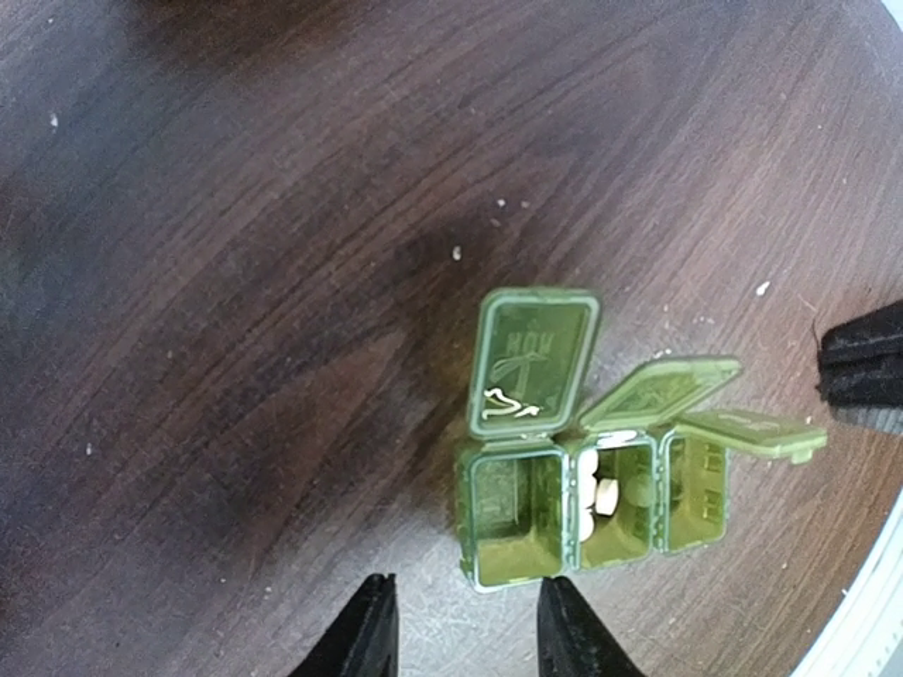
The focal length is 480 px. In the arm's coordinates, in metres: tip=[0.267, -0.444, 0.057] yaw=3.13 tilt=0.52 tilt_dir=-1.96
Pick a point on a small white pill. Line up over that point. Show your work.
Small white pill: at (607, 492)
Going straight down, the gripper lands at: (438, 536)
Offset right in the picture ≈ 0.052 m
Offset up in the picture ≈ 0.012 m
Picture right, in the arm's axes = (cos(yaw), sin(yaw)) = (cos(3.13), sin(3.13)) = (-1.000, 0.012)
Picture up, in the arm's axes = (-sin(yaw), cos(yaw)) = (-0.012, -1.000)
Move = offset right × picture right + offset up × picture up = 0.052 × (-1.000, 0.012) + 0.012 × (-0.012, -1.000) = (-0.052, -0.011) m
New position = tip + move = (0.267, -0.444) + (-0.052, -0.011) = (0.215, -0.455) m
Length of the move = √((-0.052)² + (-0.011)²) = 0.053 m
Lined up before moving (within 0.02 m)? 0.053 ≥ 0.02, so no
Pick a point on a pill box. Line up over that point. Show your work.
Pill box: at (663, 452)
Going straight down, the gripper lands at: (438, 536)
Offset right in the picture ≈ 0.062 m
Offset up in the picture ≈ 0.026 m
Picture right, in the arm's axes = (cos(yaw), sin(yaw)) = (cos(3.13), sin(3.13)) = (-1.000, 0.012)
Picture up, in the arm's axes = (-sin(yaw), cos(yaw)) = (-0.012, -1.000)
Move = offset right × picture right + offset up × picture up = 0.062 × (-1.000, 0.012) + 0.026 × (-0.012, -1.000) = (-0.062, -0.025) m
New position = tip + move = (0.267, -0.444) + (-0.062, -0.025) = (0.205, -0.469) m
Length of the move = √((-0.062)² + (-0.025)²) = 0.067 m
Lined up before moving (within 0.02 m)? 0.067 ≥ 0.02, so no
